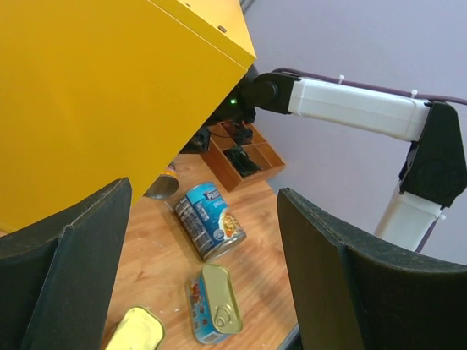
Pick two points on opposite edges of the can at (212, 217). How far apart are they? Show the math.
True size ≈ 8.0 cm
Edges: (188, 233), (228, 208)
Size in pixels = √((228 − 188)² + (233 − 208)²) = 47 px
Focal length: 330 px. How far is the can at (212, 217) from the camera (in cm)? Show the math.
Distance from the camera = focal length × true size ÷ size in pixels = 330 × 8.0 ÷ 47 = 56.2 cm
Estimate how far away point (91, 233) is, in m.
0.101
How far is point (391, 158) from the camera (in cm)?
79.1
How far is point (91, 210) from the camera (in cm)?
10.5
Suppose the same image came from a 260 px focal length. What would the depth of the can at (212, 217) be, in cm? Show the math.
Distance from the camera = focal length × true size ÷ size in pixels = 260 × 8.0 ÷ 47 = 44.3 cm
